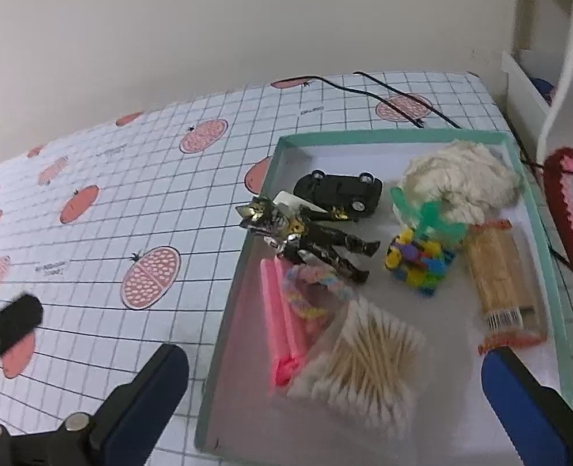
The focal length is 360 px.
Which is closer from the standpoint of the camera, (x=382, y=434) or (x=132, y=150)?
(x=382, y=434)

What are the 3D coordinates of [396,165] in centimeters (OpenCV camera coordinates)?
(10.5, -6.6, 32.6)

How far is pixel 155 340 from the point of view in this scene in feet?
0.903

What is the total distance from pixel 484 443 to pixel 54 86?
2.897ft

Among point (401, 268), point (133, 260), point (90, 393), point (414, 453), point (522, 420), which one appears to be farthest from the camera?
point (133, 260)

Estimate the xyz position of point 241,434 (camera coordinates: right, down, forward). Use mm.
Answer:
(-34, 135, 211)

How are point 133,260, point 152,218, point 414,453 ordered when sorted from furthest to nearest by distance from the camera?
1. point 152,218
2. point 133,260
3. point 414,453

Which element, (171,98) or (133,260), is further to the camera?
(171,98)

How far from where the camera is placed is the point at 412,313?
0.235 meters

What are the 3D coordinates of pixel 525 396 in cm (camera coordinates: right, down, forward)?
(5.9, 4.2, 6.8)

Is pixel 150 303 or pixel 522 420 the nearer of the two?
pixel 522 420

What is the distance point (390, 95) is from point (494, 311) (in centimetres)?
31.9

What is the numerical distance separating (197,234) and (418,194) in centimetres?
20.7

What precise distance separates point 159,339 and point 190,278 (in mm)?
62

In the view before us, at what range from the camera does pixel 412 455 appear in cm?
16.5

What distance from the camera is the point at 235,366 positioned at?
0.238 metres

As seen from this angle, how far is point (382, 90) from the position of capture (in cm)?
42.8

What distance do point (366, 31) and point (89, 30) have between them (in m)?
0.496

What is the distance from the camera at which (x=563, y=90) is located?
21.8 cm

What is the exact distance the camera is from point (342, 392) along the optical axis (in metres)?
0.175

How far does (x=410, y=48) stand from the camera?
489 millimetres

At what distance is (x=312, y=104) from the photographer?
440mm

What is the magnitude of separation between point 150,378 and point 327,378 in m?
0.116
